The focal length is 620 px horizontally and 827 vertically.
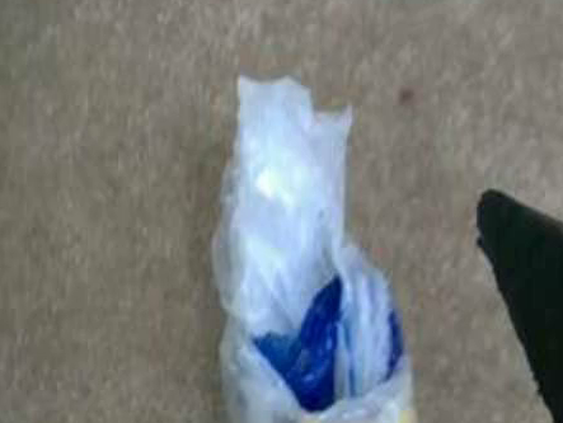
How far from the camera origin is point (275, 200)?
0.252 meters

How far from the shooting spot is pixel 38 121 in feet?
1.010

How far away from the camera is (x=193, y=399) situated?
287 mm

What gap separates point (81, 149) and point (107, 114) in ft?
0.065

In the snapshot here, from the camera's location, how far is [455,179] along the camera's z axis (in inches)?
13.37

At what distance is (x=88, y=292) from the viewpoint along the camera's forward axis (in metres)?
0.291

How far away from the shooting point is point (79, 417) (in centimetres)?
27.5

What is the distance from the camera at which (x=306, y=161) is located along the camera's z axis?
0.263 meters

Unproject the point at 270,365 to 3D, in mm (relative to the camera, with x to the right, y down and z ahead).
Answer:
(-5, 46, 248)

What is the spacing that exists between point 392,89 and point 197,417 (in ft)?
0.553

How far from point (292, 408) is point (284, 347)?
0.073 feet

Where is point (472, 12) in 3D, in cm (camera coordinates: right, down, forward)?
(10.6, -8.5, 37.2)

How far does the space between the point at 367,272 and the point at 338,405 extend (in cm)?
4.3

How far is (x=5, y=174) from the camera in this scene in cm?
29.6

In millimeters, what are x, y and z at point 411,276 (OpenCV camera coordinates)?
(62, 24, 320)

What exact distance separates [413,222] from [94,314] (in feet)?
0.537

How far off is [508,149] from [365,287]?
5.54 inches

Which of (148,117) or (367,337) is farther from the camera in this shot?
(148,117)

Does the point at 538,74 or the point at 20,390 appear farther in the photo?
the point at 538,74

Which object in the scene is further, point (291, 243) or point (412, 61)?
point (412, 61)

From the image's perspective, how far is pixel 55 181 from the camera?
0.990 ft
